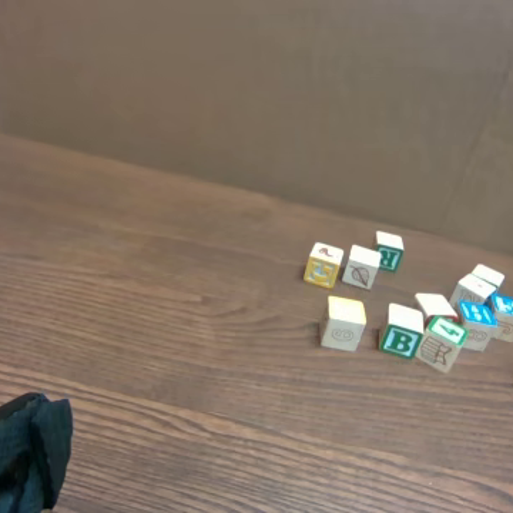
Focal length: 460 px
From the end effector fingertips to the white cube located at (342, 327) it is 280 millimeters.
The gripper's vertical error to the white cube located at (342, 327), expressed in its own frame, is 140 millimeters down.
